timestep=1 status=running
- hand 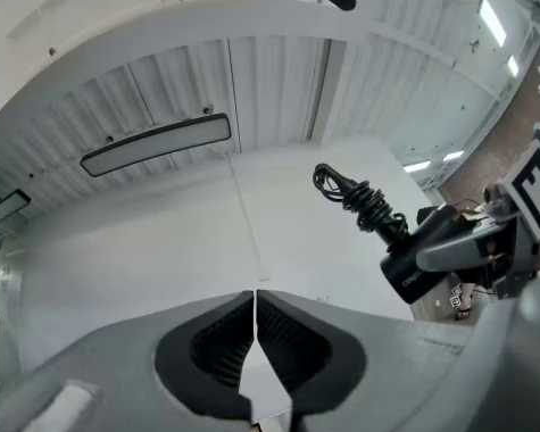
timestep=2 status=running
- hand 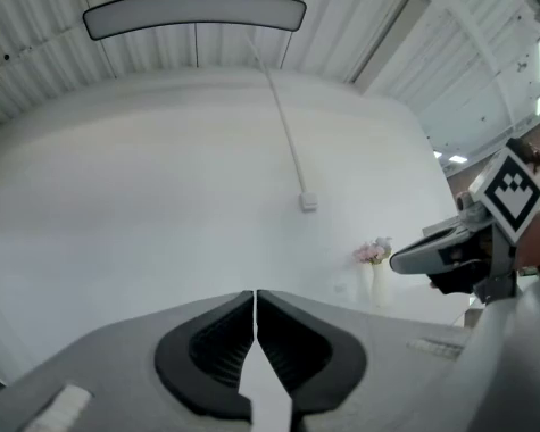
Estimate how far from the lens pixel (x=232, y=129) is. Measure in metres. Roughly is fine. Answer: ~1.0 m
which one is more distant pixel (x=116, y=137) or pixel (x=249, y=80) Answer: pixel (x=249, y=80)
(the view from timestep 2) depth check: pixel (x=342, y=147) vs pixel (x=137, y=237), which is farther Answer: pixel (x=342, y=147)
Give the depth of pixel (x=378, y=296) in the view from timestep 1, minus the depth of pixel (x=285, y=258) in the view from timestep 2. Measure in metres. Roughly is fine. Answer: 0.3 m
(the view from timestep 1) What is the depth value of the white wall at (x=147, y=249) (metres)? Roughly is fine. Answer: ~1.3 m
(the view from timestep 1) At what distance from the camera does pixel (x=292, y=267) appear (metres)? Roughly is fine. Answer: ~1.2 m
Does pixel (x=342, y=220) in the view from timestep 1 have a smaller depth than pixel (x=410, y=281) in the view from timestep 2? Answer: no
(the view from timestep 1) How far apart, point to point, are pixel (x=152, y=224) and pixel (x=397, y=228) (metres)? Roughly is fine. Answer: ~1.7 m
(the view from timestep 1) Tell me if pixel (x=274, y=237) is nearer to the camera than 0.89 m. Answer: no
